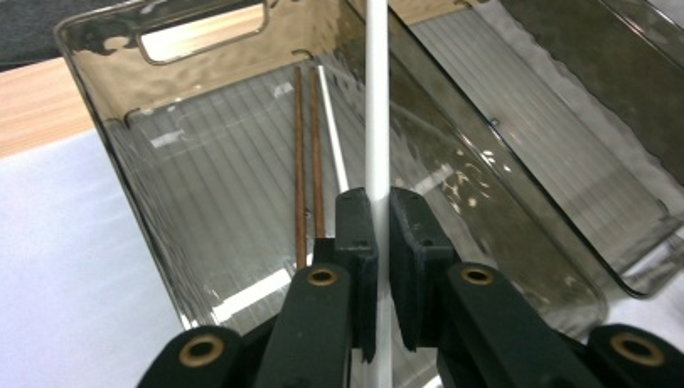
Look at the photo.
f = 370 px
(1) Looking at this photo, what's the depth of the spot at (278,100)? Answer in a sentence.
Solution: The spot at (278,100) lies at roughly 10.8 in from the camera.
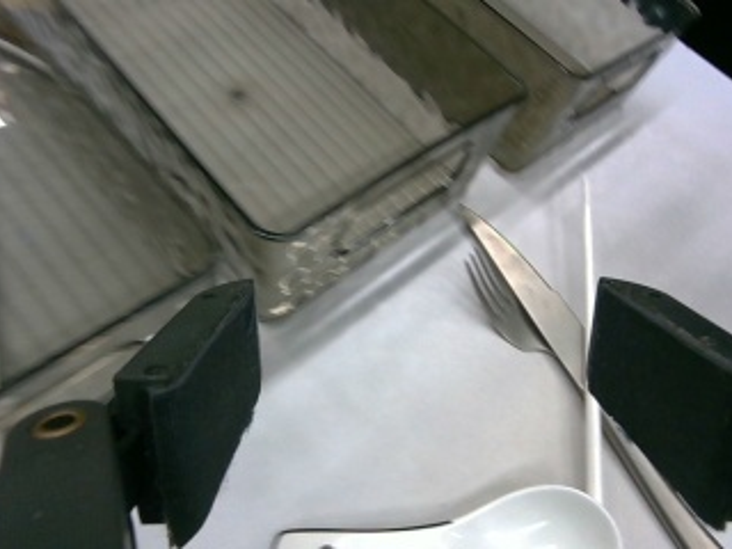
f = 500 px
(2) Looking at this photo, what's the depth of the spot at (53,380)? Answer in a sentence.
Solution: The spot at (53,380) lies at roughly 5.5 in from the camera.
